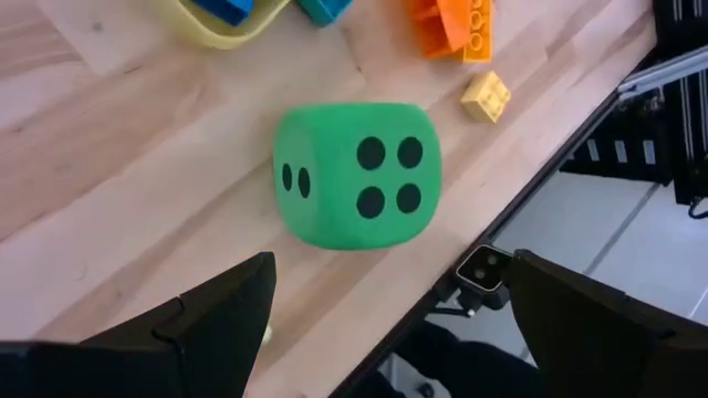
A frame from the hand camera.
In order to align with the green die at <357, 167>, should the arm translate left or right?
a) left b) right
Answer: a
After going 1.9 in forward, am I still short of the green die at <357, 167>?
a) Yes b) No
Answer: a
